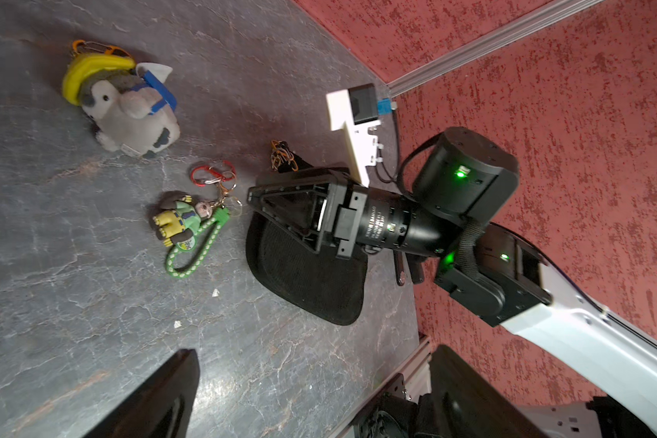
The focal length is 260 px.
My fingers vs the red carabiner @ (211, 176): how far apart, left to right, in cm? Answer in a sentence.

Seen from the wrist camera, the red carabiner @ (211, 176) is offset from the fingertips by 12 cm left.

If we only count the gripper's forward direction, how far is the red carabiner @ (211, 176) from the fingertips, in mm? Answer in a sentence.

The approach depth from the fingertips to the red carabiner @ (211, 176) is about 243 mm.

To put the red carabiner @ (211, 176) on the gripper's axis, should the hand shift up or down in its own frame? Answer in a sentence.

In gripper coordinates, the vertical direction toward the red carabiner @ (211, 176) is down.

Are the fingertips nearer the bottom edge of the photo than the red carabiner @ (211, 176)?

Yes.

